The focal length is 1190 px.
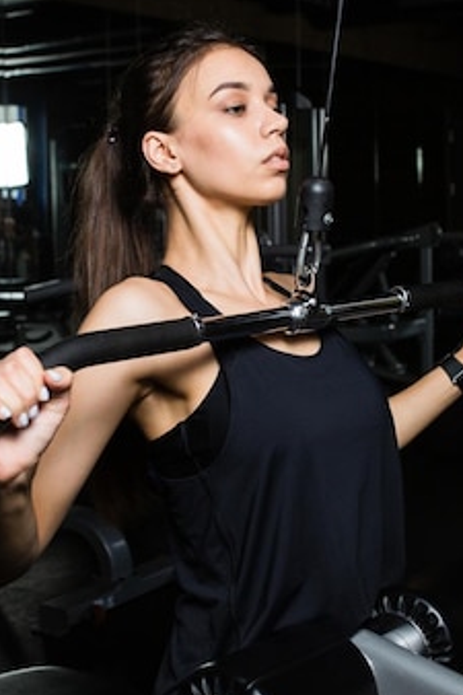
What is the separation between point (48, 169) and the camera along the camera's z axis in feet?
21.7

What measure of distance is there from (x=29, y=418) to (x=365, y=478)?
1.44 feet

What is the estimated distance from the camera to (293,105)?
18.4 feet

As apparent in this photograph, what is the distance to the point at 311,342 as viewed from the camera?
4.39 ft

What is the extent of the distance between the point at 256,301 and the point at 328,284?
464 centimetres

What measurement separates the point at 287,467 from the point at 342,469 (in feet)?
0.24

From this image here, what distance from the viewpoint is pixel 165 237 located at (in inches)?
56.4

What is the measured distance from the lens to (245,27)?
6.08 metres

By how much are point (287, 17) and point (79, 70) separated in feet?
3.89

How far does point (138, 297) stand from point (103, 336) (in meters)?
0.28

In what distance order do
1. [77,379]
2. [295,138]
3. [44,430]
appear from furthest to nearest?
[295,138] → [77,379] → [44,430]

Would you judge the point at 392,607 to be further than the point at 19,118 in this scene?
No

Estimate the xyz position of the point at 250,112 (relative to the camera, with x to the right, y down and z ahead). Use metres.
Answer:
(0.02, -0.26, 1.31)

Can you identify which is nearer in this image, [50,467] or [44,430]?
[44,430]

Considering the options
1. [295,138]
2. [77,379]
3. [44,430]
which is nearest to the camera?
[44,430]

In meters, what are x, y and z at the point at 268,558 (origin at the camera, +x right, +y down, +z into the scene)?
(0.04, 0.21, 1.20)

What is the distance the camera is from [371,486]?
4.17 ft

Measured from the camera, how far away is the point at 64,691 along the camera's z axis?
1529 mm

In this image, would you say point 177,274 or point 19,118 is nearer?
point 177,274

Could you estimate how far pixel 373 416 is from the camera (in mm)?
1287

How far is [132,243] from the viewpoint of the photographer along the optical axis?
1.45 m

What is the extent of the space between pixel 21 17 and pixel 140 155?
546 centimetres

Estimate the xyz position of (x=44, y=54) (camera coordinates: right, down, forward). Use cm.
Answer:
(-102, -160, 647)
